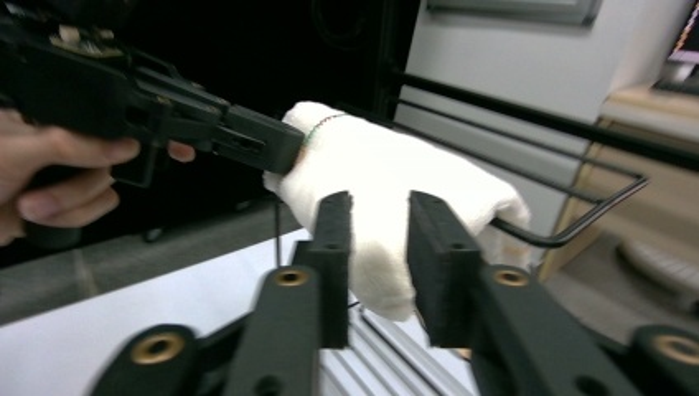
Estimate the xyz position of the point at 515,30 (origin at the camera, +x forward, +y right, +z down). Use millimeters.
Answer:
(1210, 566, -568)

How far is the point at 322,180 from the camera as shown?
17.1cm

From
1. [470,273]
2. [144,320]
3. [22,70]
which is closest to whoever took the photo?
[470,273]

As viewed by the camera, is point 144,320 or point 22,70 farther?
point 144,320

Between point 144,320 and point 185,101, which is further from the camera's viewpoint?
point 144,320

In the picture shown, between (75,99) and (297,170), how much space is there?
9.6cm

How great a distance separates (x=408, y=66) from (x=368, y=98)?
1.043ft

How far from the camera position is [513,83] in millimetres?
1258

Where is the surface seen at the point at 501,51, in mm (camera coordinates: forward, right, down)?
(1265, 544, -517)

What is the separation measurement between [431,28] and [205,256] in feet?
4.300

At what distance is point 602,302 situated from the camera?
4.395ft

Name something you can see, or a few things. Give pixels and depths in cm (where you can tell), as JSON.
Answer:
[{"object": "rolled white towel", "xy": [388, 183]}, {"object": "black wire rack", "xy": [599, 212]}, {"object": "pale tabletop", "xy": [124, 322], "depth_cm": 39.9}]

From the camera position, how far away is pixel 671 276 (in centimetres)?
134.5

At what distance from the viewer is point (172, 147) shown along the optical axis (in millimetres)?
188

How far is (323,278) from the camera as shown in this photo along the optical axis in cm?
7.3

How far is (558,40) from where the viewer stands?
3.664ft

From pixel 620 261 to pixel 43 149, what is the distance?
6.419ft

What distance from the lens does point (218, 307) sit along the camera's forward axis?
0.429 meters
